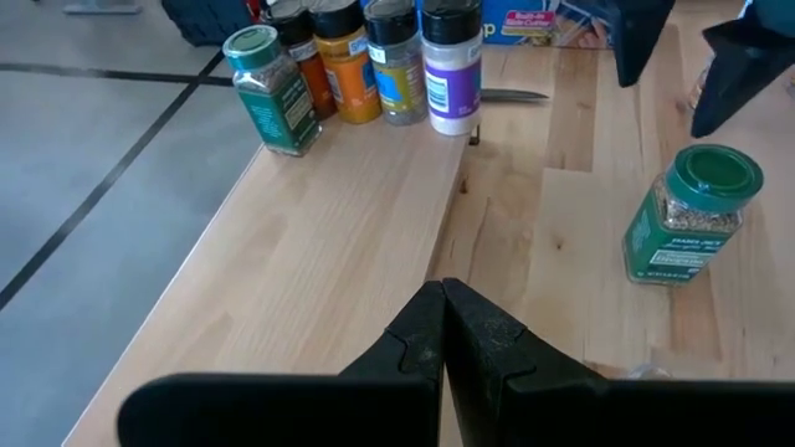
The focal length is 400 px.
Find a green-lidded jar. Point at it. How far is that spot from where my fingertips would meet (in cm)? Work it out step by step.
Where the fingertips would meet: pixel (437, 297), depth ≈ 11.0 cm
Green-lidded jar: pixel (688, 217), depth ≈ 24.1 cm
Forward = object depth - fingertip depth = 24.1 - 11.0 = 13.1 cm
Right of the fingertips ≈ 16.5 cm
Down from the fingertips ≈ -2.5 cm
Total distance = √(forward² + right² + down²) = √(13.1² + 16.5² + (-2.5)²) = 21.2 cm
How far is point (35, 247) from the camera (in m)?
1.552
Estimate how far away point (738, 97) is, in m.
0.201
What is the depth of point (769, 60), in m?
0.184
